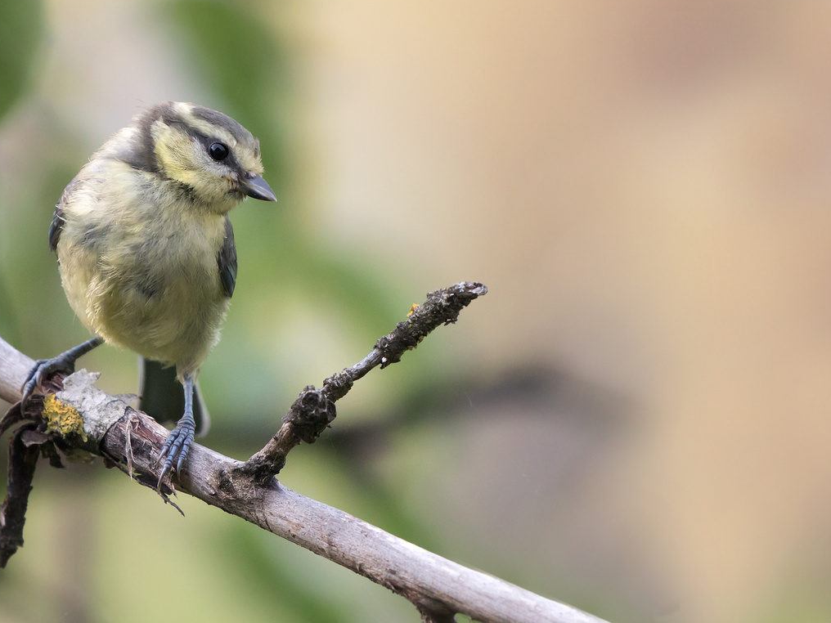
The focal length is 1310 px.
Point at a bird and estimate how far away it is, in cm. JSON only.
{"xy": [158, 253], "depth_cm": 31.9}
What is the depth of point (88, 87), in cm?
47.5
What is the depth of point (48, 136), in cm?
46.3
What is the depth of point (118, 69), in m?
0.479
